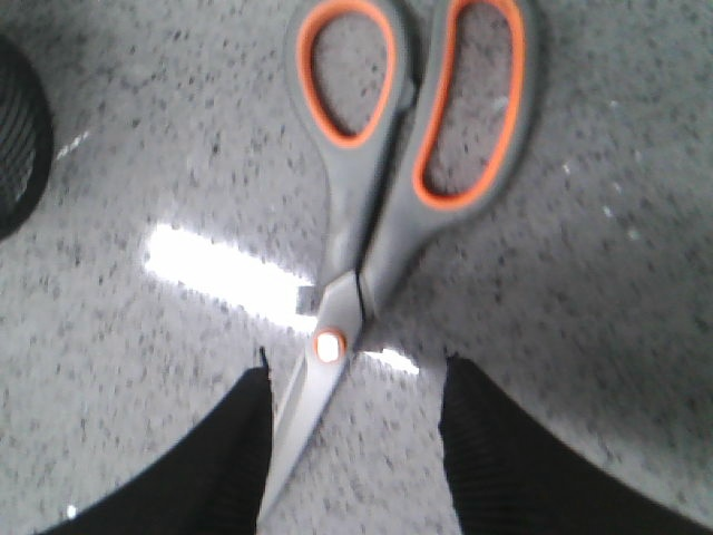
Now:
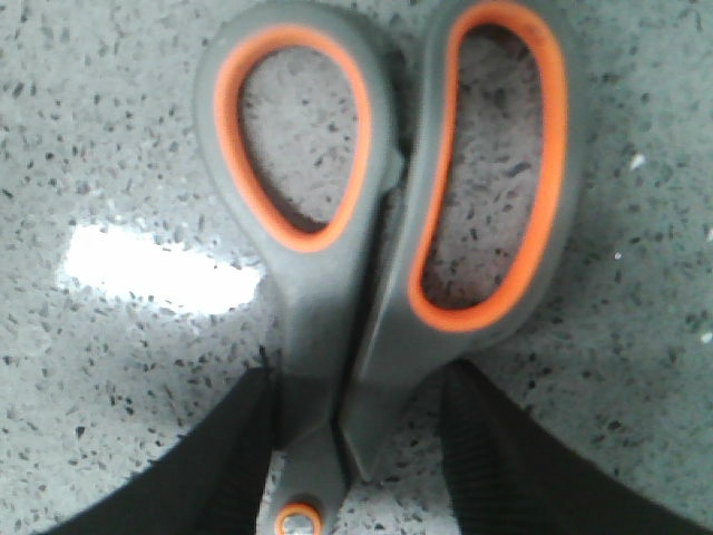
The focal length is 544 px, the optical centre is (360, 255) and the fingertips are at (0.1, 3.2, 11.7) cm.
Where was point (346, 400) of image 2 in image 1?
[366, 256]
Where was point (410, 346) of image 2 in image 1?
[411, 218]
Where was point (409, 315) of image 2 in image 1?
[411, 195]
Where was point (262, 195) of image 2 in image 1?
[322, 111]
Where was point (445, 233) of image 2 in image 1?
[445, 145]
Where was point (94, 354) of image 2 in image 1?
[205, 219]
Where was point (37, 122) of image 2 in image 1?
[186, 56]
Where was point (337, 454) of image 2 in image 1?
[358, 296]
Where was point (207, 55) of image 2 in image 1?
[296, 14]
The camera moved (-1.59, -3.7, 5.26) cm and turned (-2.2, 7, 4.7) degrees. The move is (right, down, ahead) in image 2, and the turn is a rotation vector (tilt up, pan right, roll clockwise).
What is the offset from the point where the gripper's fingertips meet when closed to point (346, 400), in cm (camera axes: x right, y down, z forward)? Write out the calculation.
Match in image 1: (366, 256)
Lens distortion: small
Without the rotation = (366, 256) rotated by (2.2, -7, -4.7) degrees = (299, 237)
Shift in y = 237 − 400 = -163 px
Pixels from centre = 237 − 255 = -18 px
Depth = (focal length × move down − pixels from centre × move ahead) / shift = (544 × (-3.7) − (-18) × 5.26) / (-163) = (-2012.8 − (-94.68)) / (-163) = -1918.12 / (-163) = 11.8 cm
Right of the camera = (x − centre x) × depth / focal length = (346 − 360) × 11.8 / 544 = -0.3 cm
Down from the camera = (y − centre y) × depth / focal length = (400 − 255) × 11.8 / 544 = 3.1 cm
Offset = (right, down, depth) − fingertips = (-0.3, 3.1, 11.8) − (0.1, 3.2, 11.7) = (-0.4, -0.1, 0.1) cm
Would the fingertips close on that exact spot? yes
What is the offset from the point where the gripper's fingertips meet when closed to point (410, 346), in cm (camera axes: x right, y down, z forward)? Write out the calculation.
Match in image 1: (411, 218)
Lens distortion: small
Without the rotation = (411, 218) rotated by (2.2, -7, -4.7) degrees = (340, 196)
Shift in y = 196 − 346 = -150 px
Pixels from centre = 196 − 255 = -59 px
Depth = (focal length × move down − pixels from centre × move ahead) / shift = (544 × (-3.7) − (-59) × 5.26) / (-150) = (-2012.8 − (-310.34)) / (-150) = -1702.46 / (-150) = 11.3 cm
Right of the camera = (x − centre x) × depth / focal length = (410 − 360) × 11.3 / 544 = 1.0 cm
Down from the camera = (y − centre y) × depth / focal length = (346 − 255) × 11.3 / 544 = 1.9 cm
Offset = (right, down, depth) − fingertips = (1.0, 1.9, 11.3) − (0.1, 3.2, 11.7) = (0.9, -1.3, -0.4) cm
Would the fingertips close on that exact spot? maybe
